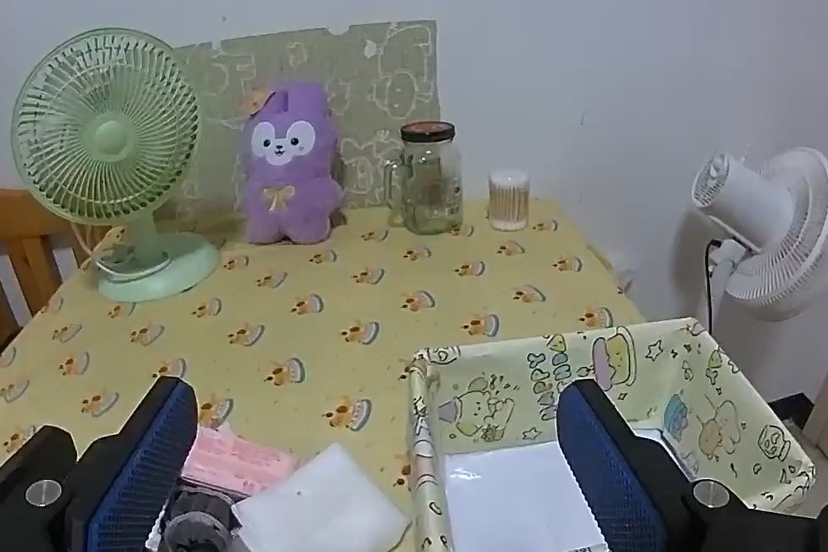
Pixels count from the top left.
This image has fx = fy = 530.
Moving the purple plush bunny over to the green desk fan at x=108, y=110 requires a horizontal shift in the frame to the left.
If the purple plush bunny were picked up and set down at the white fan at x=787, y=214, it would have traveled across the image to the right.
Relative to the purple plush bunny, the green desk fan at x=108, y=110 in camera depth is closer.
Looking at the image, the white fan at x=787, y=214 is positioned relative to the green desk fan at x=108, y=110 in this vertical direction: down.
